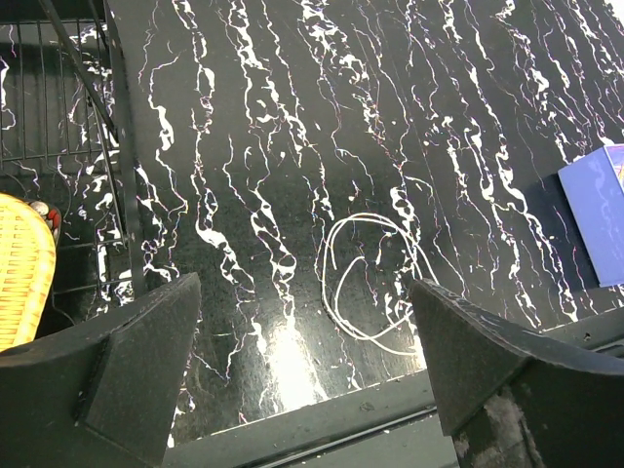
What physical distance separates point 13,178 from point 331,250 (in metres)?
0.30

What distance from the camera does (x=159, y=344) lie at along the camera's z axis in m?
0.10

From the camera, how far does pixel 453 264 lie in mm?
437

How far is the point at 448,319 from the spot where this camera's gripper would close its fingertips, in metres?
0.06

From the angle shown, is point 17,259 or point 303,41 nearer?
point 17,259

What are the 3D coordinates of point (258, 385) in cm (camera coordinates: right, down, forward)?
(-5.0, 13.5, 34.5)

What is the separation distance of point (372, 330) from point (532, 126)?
39.2 centimetres

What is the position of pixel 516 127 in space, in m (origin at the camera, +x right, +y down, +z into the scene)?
(0.287, -0.156, 0.533)

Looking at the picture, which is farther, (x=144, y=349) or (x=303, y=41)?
(x=303, y=41)

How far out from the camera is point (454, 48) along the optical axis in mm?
549

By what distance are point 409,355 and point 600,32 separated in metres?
0.68

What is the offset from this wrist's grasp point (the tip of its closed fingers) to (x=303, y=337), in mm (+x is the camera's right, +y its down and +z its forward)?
(-7, 78, 219)

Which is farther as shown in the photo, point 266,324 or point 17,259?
point 266,324

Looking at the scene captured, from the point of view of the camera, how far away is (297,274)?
385 millimetres

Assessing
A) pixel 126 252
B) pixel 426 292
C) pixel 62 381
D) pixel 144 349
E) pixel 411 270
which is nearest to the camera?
pixel 62 381

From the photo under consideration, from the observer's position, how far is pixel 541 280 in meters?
0.46

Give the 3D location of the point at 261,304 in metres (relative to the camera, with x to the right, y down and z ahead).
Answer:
(-0.050, 0.065, 0.367)

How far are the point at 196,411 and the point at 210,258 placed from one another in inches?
5.36

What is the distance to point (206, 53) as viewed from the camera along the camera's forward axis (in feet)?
1.43

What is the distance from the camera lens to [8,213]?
282mm

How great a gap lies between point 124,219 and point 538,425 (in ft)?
0.98

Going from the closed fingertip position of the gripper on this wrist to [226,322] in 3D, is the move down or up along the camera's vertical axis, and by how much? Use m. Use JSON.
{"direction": "down", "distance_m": 0.060}

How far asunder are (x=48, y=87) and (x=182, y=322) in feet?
1.24

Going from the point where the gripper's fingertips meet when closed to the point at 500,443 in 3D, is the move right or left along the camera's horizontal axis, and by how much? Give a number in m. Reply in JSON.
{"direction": "right", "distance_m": 0.043}

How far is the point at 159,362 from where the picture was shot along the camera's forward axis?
0.11 m

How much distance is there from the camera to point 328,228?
16.09 inches

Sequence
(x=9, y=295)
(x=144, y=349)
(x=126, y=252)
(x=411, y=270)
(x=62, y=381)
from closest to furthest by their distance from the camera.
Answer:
(x=62, y=381) → (x=144, y=349) → (x=9, y=295) → (x=126, y=252) → (x=411, y=270)
